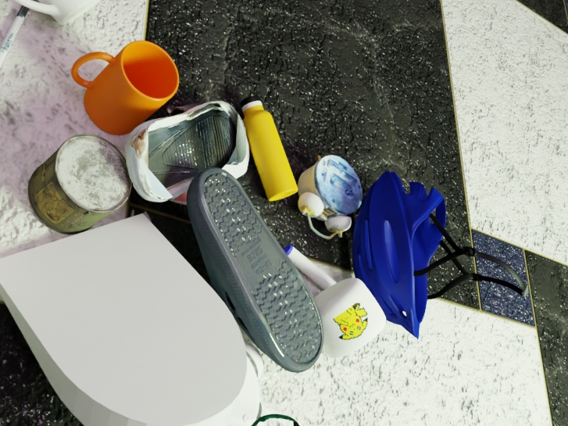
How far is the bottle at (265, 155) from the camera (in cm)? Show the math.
Edges: (247, 97), (284, 198)
Real span across the view ≈ 14.7 cm
Apparent span = √((284 - 247)² + (198 - 97)²) = 108 px
Focal length ≈ 720 px
Distance from the camera = focal length × real span / apparent span = 720 × 14.7 / 108 = 98.0 cm
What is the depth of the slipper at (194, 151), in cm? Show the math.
Edges: (127, 173), (246, 134)
Real span across the view ≈ 15.3 cm
Apparent span = √((246 - 127)² + (173 - 134)²) = 125 px
Distance from the camera = focal length × real span / apparent span = 720 × 15.3 / 125 = 88.1 cm
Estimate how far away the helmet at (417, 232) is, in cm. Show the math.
Edges: (413, 181), (526, 298)
Real span across the view ≈ 22.2 cm
Apparent span = √((526 - 413)² + (298 - 181)²) = 163 px
Distance from the camera = focal length × real span / apparent span = 720 × 22.2 / 163 = 98.1 cm
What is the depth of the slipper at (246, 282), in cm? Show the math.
Edges: (191, 182), (313, 365)
Real span across the view ≈ 26.0 cm
Apparent span = √((313 - 191)² + (365 - 182)²) = 220 px
Distance from the camera = focal length × real span / apparent span = 720 × 26.0 / 220 = 85.1 cm
